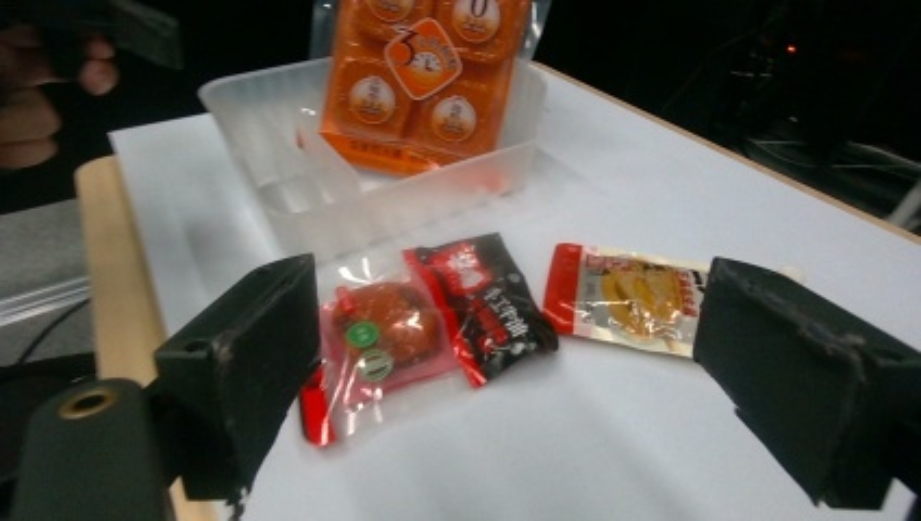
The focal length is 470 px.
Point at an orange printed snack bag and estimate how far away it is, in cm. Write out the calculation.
Position in the image: (424, 51)
Edge pixels: (332, 67), (506, 94)
Apparent size = √((506 - 332)² + (94 - 67)²) = 176 px
Physical size ≈ 14.3 cm
Depth = focal length · physical size / apparent size = 470 · 14.3 / 176 = 38.2 cm
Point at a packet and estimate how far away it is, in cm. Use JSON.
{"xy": [622, 298], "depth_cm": 29.4}
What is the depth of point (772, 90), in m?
1.687
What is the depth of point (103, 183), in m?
0.443
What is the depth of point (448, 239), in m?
0.359
